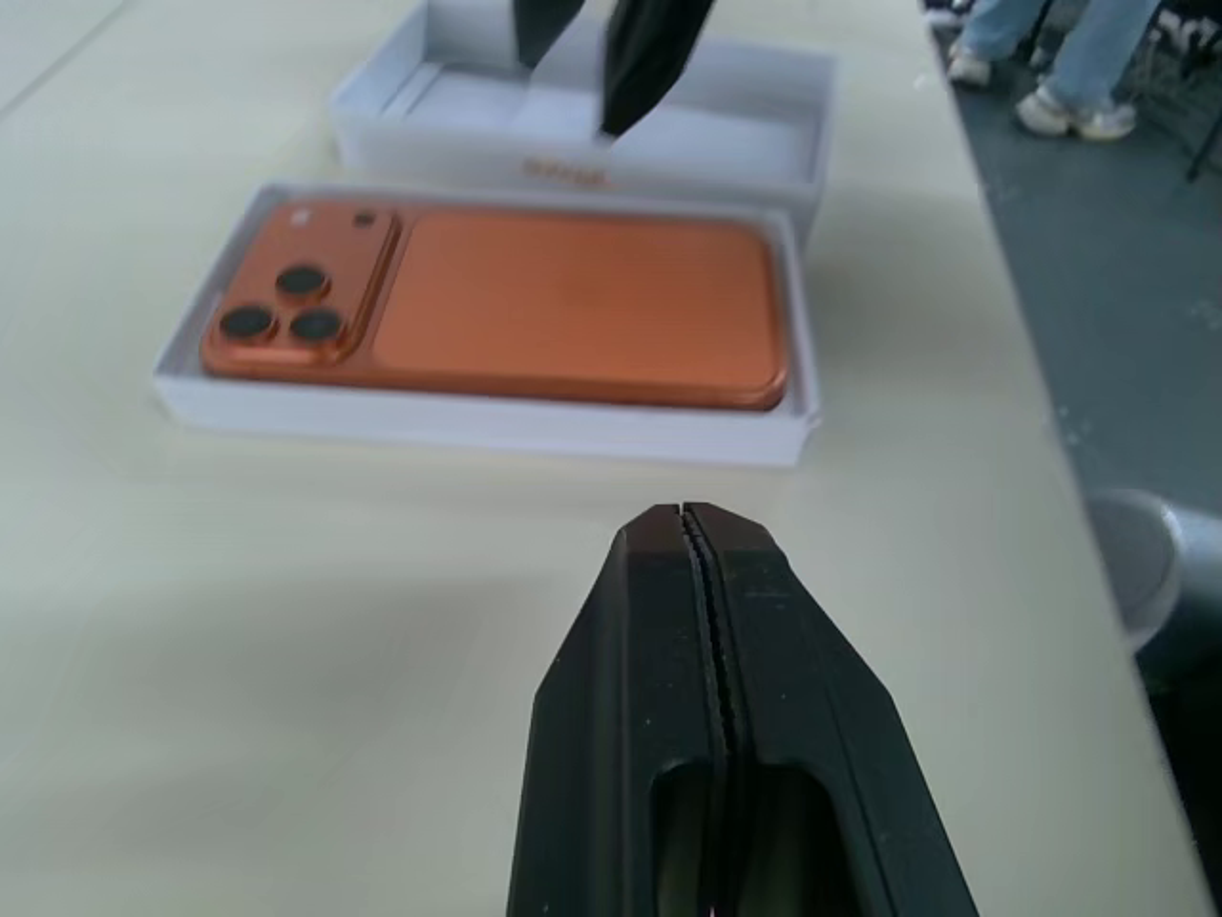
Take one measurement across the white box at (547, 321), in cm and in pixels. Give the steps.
Physical size ≈ 17.6 cm
Opposite edges: (195, 297), (812, 340)
Size in pixels = √((812 − 195)² + (340 − 297)²) = 618 px
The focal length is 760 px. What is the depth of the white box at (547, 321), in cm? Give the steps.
Distance = focal length × physical size / size in pixels = 760 × 17.6 / 618 = 21.6 cm
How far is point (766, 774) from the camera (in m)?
0.058
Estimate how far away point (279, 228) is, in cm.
22.7
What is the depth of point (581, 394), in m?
0.198
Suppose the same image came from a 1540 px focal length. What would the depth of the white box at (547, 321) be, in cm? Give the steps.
Distance = focal length × physical size / size in pixels = 1540 × 17.6 / 618 = 43.9 cm
